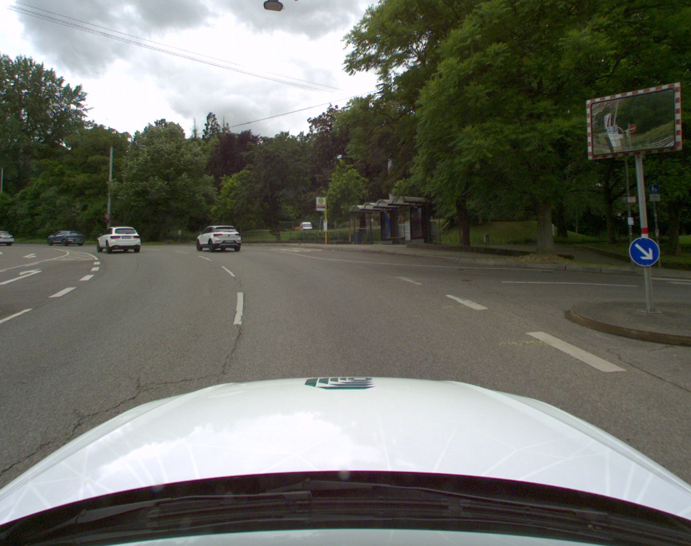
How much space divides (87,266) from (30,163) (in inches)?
2214

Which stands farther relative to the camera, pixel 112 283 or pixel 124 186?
pixel 124 186

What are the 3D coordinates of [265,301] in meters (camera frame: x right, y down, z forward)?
(-1.66, 0.56, 8.53)

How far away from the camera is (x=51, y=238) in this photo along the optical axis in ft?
159

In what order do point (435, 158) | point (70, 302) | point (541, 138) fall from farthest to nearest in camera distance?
point (435, 158) → point (541, 138) → point (70, 302)

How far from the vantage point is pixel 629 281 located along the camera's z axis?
11108 millimetres

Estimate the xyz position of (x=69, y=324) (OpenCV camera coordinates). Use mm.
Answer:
(-4559, 828, 6790)

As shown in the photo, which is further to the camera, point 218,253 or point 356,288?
point 218,253

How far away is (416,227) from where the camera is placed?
24.2 meters

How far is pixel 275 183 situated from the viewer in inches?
1432

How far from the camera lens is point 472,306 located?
7.56m

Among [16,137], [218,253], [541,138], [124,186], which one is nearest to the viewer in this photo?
[541,138]

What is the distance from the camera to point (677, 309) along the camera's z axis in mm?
6412

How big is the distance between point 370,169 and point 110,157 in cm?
3545

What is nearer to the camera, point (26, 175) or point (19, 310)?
point (19, 310)

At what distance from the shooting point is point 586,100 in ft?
20.3

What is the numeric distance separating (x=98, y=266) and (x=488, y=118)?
1579 centimetres

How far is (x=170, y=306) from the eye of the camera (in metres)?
8.15

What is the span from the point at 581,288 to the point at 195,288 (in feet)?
29.9

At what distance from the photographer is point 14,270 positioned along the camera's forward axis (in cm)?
1591

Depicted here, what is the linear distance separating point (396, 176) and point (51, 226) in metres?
48.2

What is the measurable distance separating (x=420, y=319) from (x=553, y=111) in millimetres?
7355

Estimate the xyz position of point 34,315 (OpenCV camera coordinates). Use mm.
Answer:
(-5739, 763, 7550)
